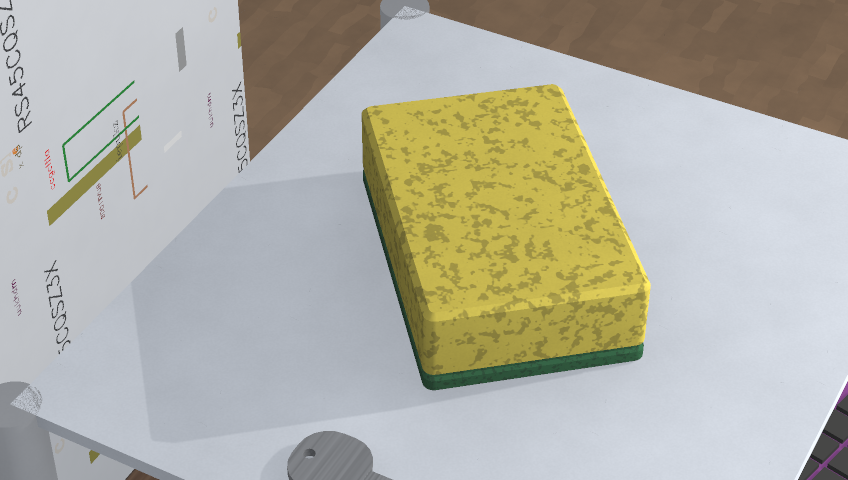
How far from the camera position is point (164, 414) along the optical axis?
1.855 ft

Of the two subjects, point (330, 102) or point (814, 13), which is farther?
point (814, 13)

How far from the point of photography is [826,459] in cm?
91.4

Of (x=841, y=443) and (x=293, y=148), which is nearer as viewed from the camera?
(x=293, y=148)

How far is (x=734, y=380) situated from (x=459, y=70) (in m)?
0.192

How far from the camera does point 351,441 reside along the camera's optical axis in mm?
552

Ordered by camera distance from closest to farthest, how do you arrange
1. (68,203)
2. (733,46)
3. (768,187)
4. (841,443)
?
(768,187), (841,443), (68,203), (733,46)

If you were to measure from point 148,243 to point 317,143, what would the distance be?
45.4 cm

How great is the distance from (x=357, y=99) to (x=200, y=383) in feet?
0.527

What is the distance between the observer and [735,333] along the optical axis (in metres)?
0.594

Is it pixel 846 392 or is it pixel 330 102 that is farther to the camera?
pixel 846 392

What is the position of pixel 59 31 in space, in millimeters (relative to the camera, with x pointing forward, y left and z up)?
(949, 193, 110)

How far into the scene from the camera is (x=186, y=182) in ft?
3.688

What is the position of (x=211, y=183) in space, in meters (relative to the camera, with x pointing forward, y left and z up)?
(1.154, 0.137, 0.036)

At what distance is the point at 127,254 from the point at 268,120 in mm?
1258

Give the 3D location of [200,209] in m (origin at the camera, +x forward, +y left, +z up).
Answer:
(1.152, 0.143, 0.020)

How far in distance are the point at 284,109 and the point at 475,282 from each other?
1.808 m

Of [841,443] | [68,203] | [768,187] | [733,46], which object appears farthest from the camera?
[733,46]

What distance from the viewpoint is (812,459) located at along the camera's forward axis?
2.999 ft

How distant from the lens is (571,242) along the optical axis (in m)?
0.578

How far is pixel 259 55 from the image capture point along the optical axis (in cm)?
244.4

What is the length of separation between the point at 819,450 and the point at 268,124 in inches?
58.67

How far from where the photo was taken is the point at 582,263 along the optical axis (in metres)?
0.570
